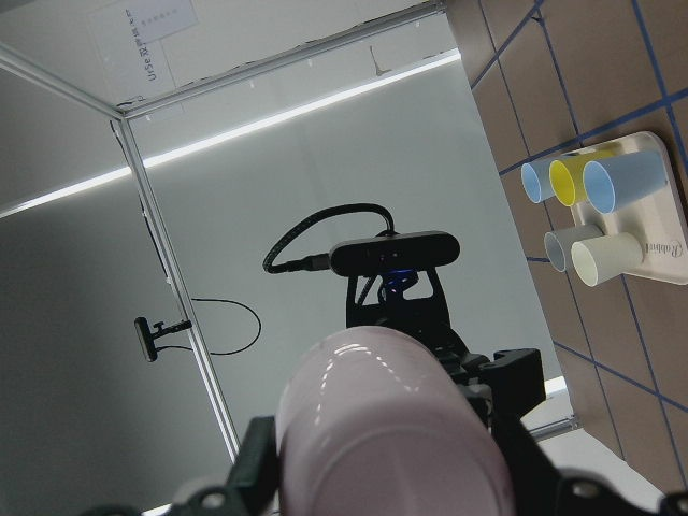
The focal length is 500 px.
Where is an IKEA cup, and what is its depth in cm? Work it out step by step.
Position in the image: (600, 258)
Edge pixels: (574, 266), (641, 250)
Apparent span = √((641 − 574)² + (266 − 250)²) = 69 px
Actual span ≈ 10.7 cm
Depth = focal length × actual span / apparent span = 500 × 10.7 / 69 = 77.5 cm
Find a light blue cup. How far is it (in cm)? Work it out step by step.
Position in the image: (617, 182)
Edge pixels: (619, 155), (630, 203)
Apparent span = √((630 − 619)² + (203 − 155)²) = 49 px
Actual span ≈ 6.7 cm
Depth = focal length × actual span / apparent span = 500 × 6.7 / 49 = 68.4 cm
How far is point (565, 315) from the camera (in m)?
1.21
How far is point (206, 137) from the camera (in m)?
2.33
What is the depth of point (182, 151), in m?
2.35
